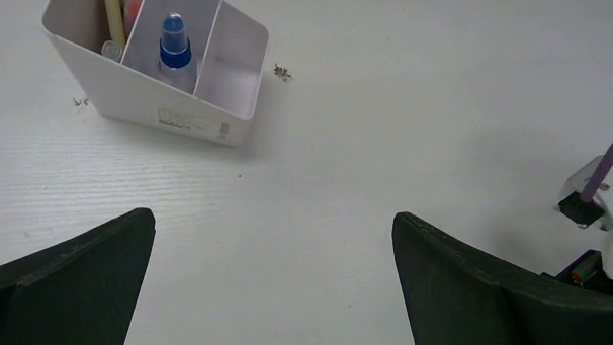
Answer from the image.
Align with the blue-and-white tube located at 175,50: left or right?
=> left
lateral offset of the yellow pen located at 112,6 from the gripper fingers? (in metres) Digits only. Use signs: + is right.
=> -0.132
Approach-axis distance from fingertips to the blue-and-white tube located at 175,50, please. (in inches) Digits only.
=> 6.5
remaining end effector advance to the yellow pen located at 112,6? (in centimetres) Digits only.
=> 21.5
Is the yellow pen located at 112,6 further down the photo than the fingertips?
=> no
